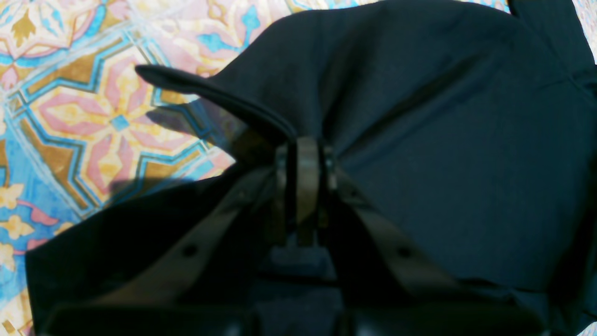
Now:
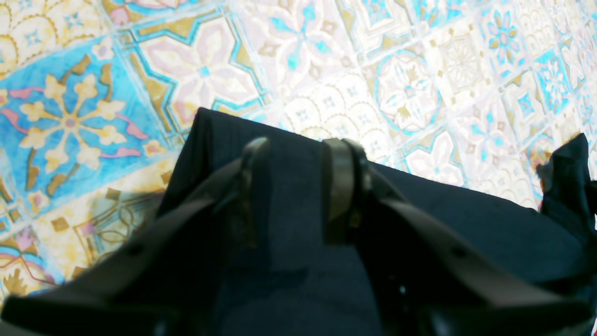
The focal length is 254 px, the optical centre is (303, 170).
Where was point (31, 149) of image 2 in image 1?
out of view
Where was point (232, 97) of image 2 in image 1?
[163, 147]
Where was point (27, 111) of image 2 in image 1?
out of view
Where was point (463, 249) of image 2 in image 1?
on the gripper
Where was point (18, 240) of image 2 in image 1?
out of view
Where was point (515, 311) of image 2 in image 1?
on the gripper
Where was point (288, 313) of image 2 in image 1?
out of view
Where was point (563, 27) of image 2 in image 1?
out of view
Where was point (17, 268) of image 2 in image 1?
out of view
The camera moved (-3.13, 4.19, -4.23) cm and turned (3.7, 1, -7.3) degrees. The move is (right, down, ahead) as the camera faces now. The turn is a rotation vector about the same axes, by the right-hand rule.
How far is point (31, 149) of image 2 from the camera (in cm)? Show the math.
In image 1: out of view, so can't triangulate
Depth ≈ 15.4 cm
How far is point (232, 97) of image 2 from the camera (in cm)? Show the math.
In image 1: (163, 147)
Lens distortion: small
With the camera's turn undone = (163, 147) rotated by (-3.7, -1, 7.3) degrees = (161, 145)
Shift in x = 161 − 232 = -71 px
Pixels from centre = 161 − 303 = -142 px
Depth = (focal length × move right − pixels from centre × move ahead) / shift = (254 × (-3.13) − (-142) × (-4.23)) / (-71) = (-795.02 − 600.66) / (-71) = -1395.68 / (-71) = 19.7 cm
